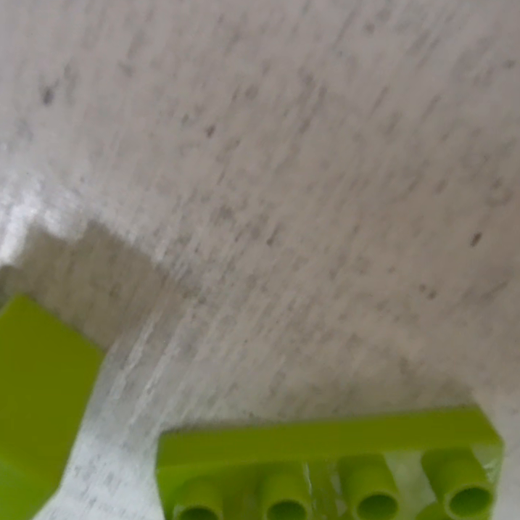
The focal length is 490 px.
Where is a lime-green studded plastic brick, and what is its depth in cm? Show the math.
Pixel: (368, 496)
Edge pixels: (166, 518), (495, 491)
Size in pixels = √((495 - 166)² + (518 - 491)²) = 330 px
Real size ≈ 6.2 cm
Distance from the camera = focal length · real size / size in pixels = 490 · 6.2 / 330 = 9.2 cm
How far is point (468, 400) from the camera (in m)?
0.10
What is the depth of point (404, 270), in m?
0.09
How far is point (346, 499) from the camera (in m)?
0.09
